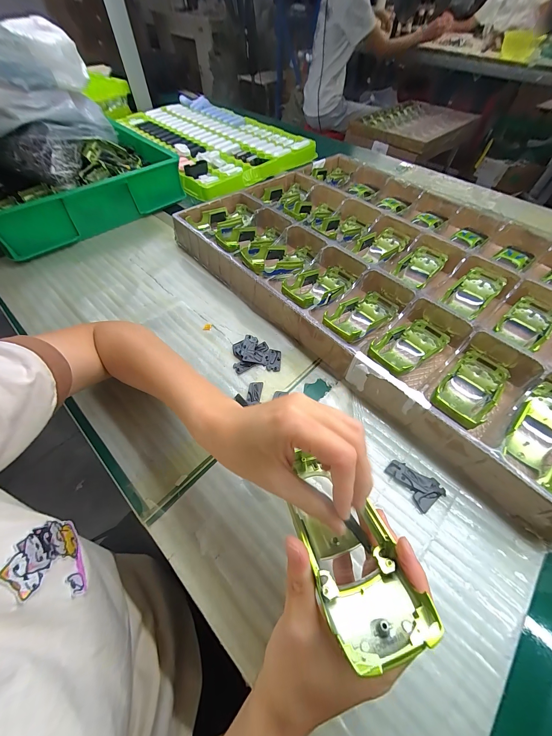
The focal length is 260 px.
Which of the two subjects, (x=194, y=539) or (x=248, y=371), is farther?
(x=248, y=371)

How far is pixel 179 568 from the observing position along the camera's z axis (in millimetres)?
230

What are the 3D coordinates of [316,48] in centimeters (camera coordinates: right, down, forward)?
(23.0, -181.9, 150.1)

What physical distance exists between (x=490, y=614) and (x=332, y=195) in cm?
64.2

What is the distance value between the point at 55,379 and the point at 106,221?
0.433 meters

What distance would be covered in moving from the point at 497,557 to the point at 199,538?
26.9cm

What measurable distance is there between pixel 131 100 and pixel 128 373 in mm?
1110

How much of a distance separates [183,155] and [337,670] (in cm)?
95.3

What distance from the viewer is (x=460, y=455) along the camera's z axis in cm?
25.9

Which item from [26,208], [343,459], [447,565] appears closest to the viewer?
[343,459]

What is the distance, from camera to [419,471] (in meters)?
0.273

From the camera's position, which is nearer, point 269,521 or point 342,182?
point 269,521

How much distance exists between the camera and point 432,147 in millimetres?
1355

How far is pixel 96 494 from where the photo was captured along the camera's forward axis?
3.609 feet

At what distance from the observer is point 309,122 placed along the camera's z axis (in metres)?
1.674

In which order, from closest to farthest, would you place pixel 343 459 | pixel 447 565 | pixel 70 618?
pixel 343 459 → pixel 70 618 → pixel 447 565

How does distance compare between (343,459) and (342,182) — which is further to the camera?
(342,182)

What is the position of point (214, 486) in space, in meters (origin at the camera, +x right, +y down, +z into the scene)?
(-0.062, 0.119, 0.266)

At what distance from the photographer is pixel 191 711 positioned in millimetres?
273

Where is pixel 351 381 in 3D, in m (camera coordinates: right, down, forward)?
(0.092, 0.017, 0.321)

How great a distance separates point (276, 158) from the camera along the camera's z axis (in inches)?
27.24

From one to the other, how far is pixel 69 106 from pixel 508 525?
932mm

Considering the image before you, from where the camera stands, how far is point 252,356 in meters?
0.351
